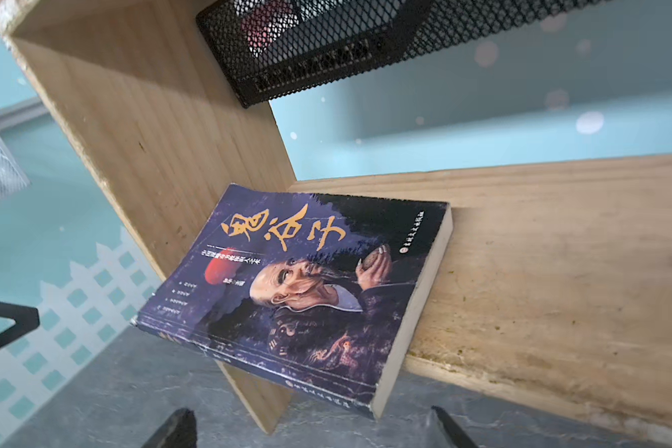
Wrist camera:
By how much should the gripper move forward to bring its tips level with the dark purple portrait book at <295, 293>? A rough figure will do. About 12cm
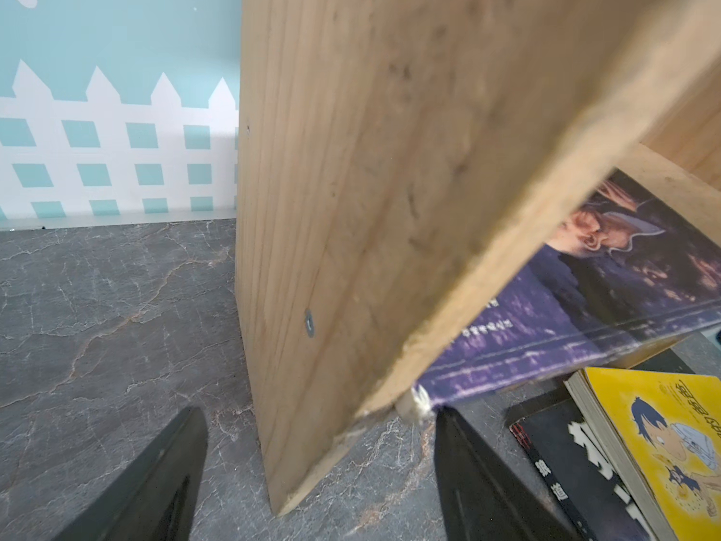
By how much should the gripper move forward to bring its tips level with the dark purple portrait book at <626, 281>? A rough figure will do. About 6cm
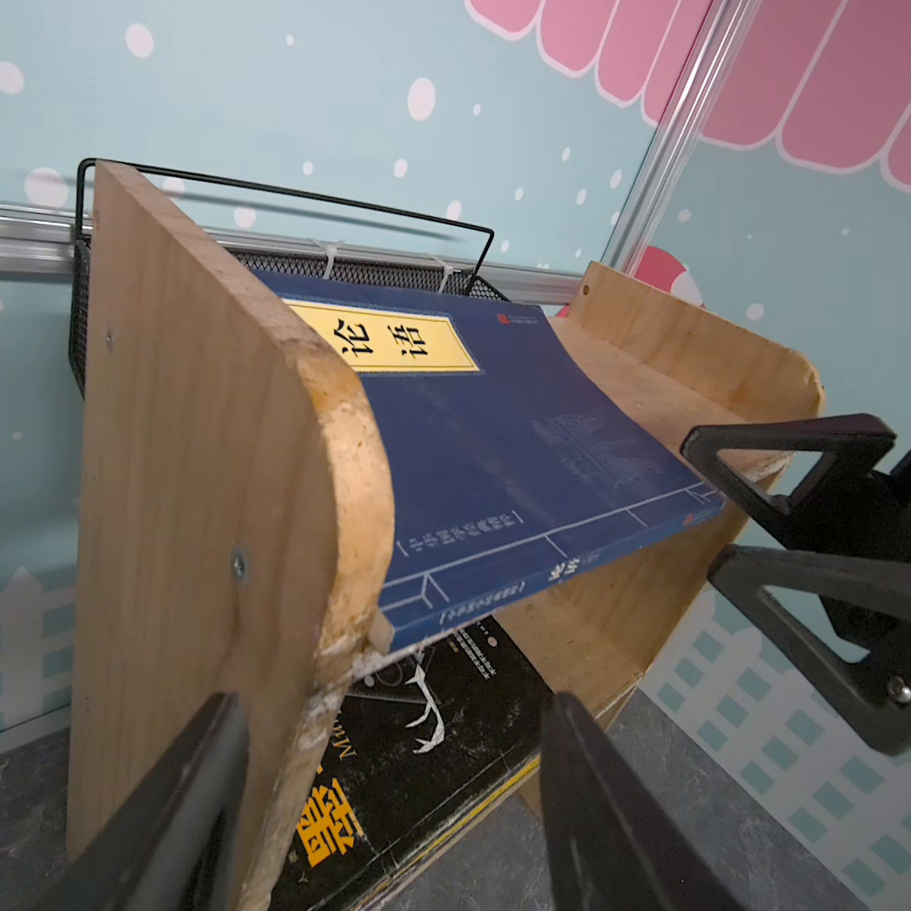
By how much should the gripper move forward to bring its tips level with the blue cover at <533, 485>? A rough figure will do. About 10cm
